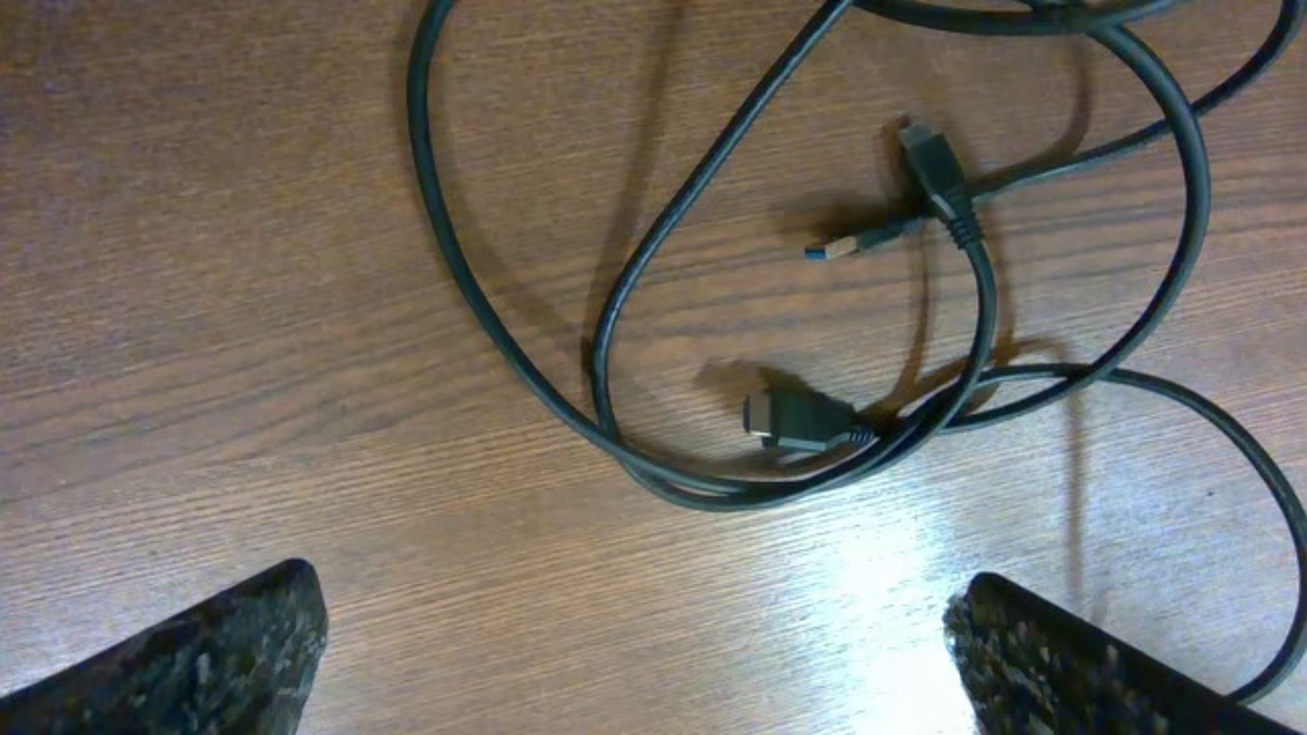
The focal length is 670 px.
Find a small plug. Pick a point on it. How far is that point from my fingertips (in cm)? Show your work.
Where the fingertips would meet: at (648, 603), depth ~ 9.5 cm
Small plug: at (805, 421), depth ~ 22.4 cm
Forward = object depth - fingertip depth = 22.4 - 9.5 = 12.9 cm
Right of the fingertips ~ 5.2 cm
Down from the fingertips ~ -1.6 cm
Straight-line distance = sqrt(forward**2 + right**2 + down**2) = sqrt(12.9**2 + 5.2**2 + (-1.6)**2) = 14.0 cm
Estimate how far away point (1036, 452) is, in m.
0.261
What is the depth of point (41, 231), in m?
0.183
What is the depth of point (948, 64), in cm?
22.7
